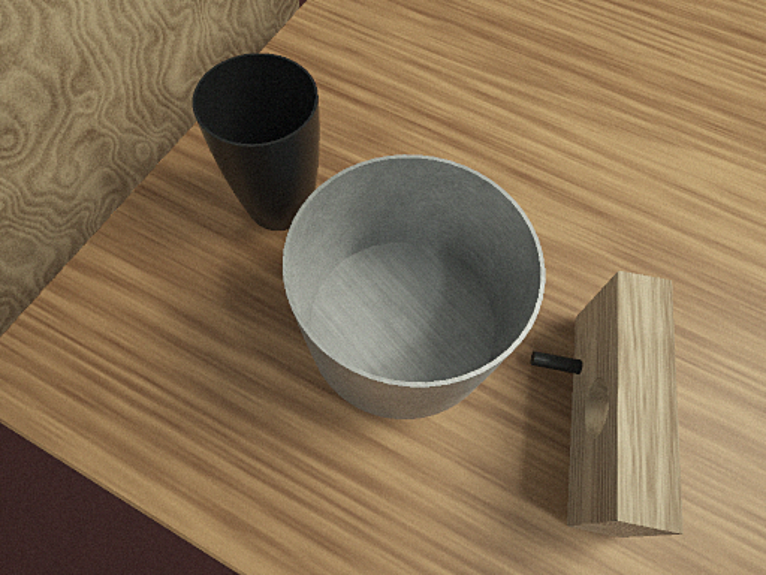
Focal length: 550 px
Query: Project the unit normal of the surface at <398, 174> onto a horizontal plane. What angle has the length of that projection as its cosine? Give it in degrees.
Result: 3°.
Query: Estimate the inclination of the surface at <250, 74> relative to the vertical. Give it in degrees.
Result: 2°.
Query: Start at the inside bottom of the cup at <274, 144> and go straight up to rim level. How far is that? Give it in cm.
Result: 9 centimeters.
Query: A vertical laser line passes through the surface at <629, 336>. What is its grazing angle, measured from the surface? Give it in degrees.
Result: 90°.
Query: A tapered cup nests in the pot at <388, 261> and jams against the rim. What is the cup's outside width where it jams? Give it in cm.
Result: 12 centimeters.
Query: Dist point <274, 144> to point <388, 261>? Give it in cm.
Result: 11 centimeters.
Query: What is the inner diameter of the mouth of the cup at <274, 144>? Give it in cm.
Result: 6 centimeters.
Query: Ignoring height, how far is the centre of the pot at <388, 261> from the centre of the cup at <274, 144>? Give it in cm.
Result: 12 centimeters.
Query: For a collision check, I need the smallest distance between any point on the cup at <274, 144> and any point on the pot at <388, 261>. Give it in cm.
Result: 3 centimeters.
